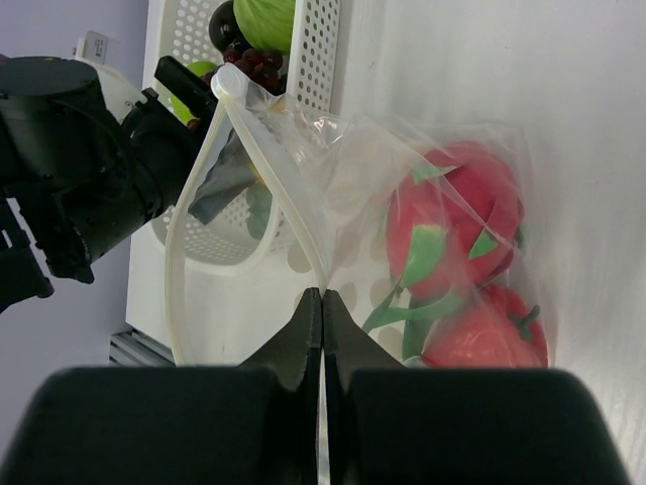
Give the depth of the point at (624, 266) relative to the camera. [m]
0.267
Between the point at (624, 266) and the point at (174, 200), how far is it, in m?
0.325
what is distance between the point at (102, 185) and the point at (624, 90)
[m]
0.352
In terms of distance to the camera, which is greater: the point at (174, 200) or the point at (45, 406)?
point at (174, 200)
Which is nearest the camera out of the point at (624, 90) and the point at (103, 123)?
point at (103, 123)
Please report the distance between the lens and the point at (629, 196). [m]
0.264
Measure the straight-line distance from the point at (629, 196) to the point at (103, 123). [m]
0.334
